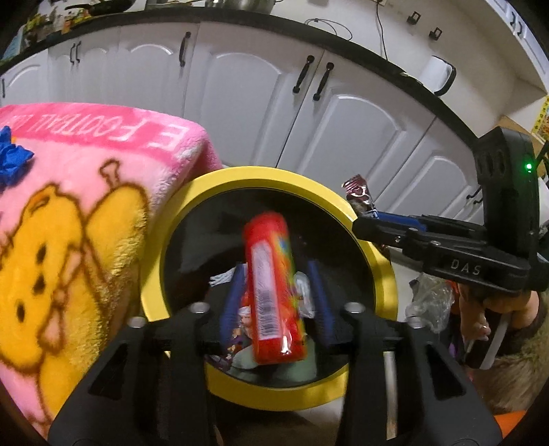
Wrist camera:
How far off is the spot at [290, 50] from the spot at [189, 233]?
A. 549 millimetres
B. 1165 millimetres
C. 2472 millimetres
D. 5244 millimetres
A.
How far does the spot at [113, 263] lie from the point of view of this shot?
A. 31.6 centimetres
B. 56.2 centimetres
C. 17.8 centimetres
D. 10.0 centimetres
D.
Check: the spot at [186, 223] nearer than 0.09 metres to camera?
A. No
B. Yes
A.
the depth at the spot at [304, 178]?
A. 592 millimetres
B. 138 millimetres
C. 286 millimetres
C.
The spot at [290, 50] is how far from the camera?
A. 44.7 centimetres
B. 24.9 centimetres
A.
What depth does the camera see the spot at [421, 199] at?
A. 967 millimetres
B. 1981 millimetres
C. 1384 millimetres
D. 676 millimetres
D.
